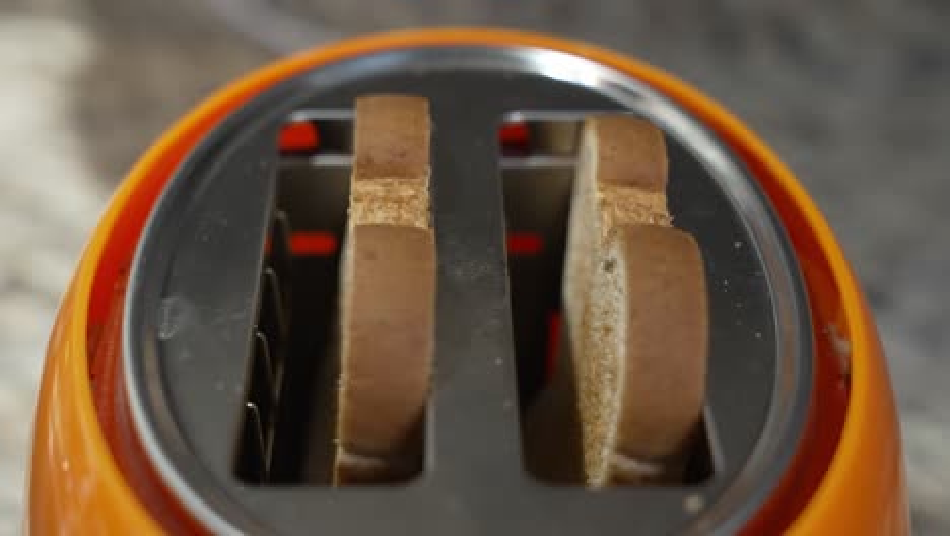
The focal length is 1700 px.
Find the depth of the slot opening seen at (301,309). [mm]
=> ~483 mm
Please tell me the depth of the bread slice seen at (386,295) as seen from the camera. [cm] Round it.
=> ~39 cm
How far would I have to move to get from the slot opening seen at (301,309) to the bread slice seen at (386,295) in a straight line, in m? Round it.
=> ~0.10 m
